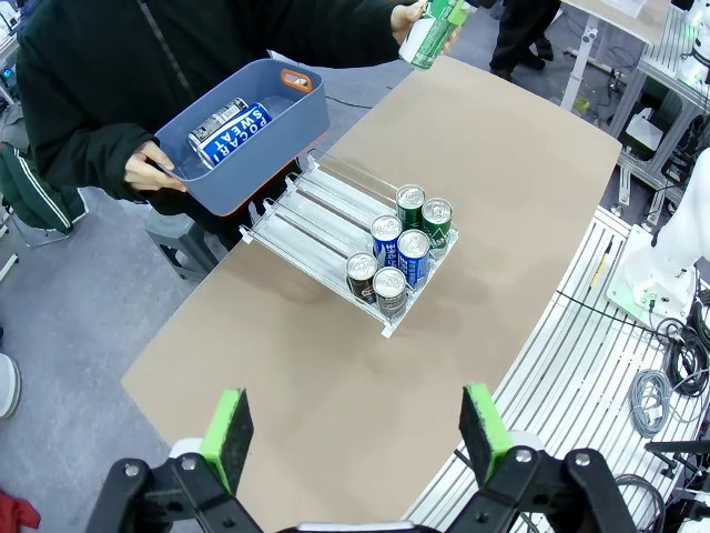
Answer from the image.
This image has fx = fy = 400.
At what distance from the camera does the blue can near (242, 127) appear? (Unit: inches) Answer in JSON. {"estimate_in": 25}
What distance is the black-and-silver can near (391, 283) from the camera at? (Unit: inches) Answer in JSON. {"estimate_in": 24}
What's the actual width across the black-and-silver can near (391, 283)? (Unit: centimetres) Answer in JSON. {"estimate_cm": 4}
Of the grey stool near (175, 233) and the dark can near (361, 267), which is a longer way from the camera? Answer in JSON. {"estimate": "grey stool"}
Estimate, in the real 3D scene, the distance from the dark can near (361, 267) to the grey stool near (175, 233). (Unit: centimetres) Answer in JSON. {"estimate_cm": 109}
